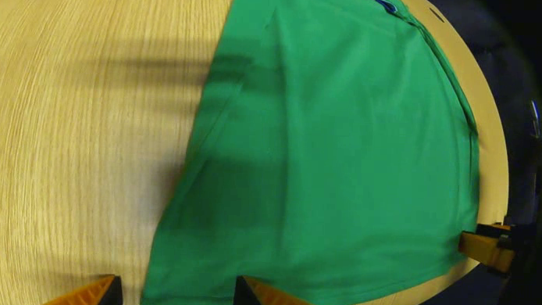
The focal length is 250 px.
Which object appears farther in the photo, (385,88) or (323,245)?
(385,88)

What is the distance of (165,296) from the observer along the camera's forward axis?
122 mm

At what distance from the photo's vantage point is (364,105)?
7.89 inches

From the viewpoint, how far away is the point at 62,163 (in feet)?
0.37

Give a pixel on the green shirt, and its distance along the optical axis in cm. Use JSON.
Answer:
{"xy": [327, 156], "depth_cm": 17.5}

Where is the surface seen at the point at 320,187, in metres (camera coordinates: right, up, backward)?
(0.035, -0.025, -0.168)

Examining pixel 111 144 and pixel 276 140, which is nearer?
pixel 111 144

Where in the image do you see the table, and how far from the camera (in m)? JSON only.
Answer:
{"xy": [38, 116], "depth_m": 0.110}

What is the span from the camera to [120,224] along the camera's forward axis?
121 millimetres

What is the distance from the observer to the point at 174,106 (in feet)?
0.47

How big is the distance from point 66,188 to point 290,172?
0.470 ft

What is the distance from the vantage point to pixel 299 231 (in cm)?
15.6

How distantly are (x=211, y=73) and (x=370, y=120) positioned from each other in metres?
0.13

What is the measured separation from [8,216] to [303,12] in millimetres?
311

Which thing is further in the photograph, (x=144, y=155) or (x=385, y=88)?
(x=385, y=88)

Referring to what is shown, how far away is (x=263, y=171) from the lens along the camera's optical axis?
157 mm

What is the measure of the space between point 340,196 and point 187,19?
18.5cm

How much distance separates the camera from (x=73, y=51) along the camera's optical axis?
12.7 cm

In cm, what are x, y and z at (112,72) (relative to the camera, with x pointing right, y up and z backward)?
(-9.8, 6.5, -13.5)
